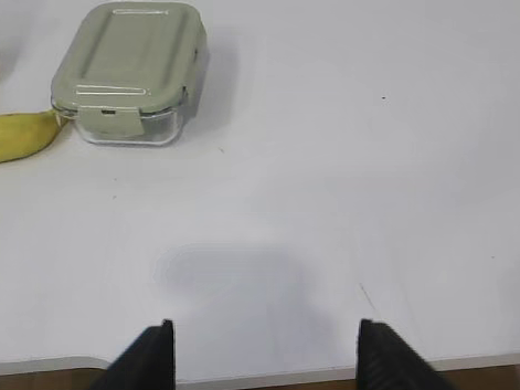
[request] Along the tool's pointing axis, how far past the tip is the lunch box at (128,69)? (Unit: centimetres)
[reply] Around 34.1 centimetres forward.
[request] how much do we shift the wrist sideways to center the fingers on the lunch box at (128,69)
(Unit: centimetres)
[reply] 9.7 centimetres to the left.
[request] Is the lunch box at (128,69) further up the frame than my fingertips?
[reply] Yes.
